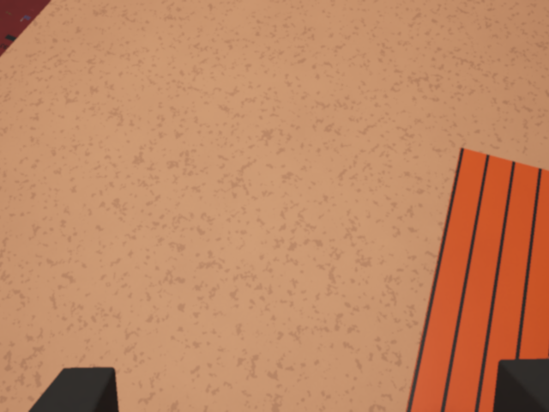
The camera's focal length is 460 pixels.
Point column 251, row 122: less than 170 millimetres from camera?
no
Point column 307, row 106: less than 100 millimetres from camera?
no
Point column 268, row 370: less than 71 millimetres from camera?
no
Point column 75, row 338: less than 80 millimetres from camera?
no
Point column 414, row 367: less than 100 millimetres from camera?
no
